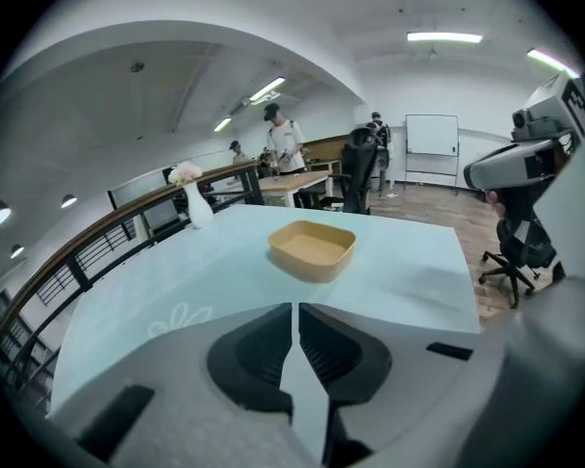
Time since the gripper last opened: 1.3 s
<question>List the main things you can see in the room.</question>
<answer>Table, tray, vase with flowers, railing, whiteboard, office chair, people, ceiling lights</answer>
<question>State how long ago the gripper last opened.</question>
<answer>1.3 s</answer>
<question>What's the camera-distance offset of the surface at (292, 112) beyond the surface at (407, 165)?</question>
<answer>39.8 inches.</answer>
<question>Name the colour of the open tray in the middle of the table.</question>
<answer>Yellowish tan</answer>
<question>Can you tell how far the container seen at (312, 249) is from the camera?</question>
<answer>12.1 inches.</answer>
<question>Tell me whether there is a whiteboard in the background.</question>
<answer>Yes, a whiteboard stands near the back wall.</answer>
